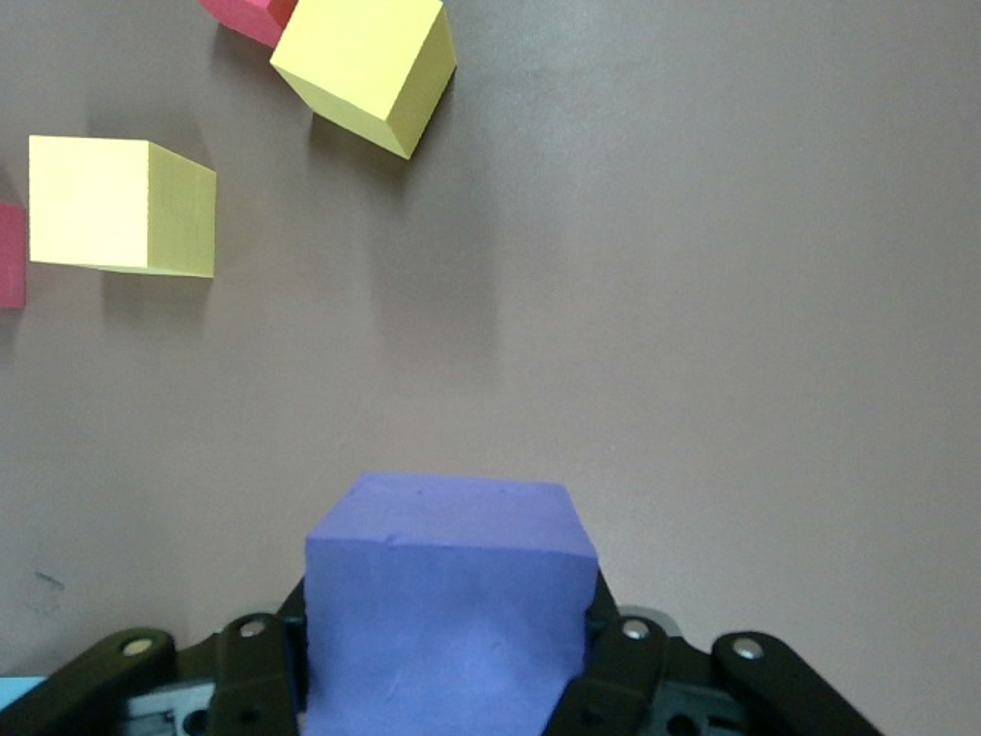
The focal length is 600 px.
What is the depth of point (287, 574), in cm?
36.0
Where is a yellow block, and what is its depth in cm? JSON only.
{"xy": [117, 206], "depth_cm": 28.4}
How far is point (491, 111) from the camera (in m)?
0.333
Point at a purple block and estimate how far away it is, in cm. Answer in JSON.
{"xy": [451, 586], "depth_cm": 11.9}
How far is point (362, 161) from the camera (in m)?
0.338
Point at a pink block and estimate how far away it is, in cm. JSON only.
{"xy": [11, 215], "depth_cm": 34.4}
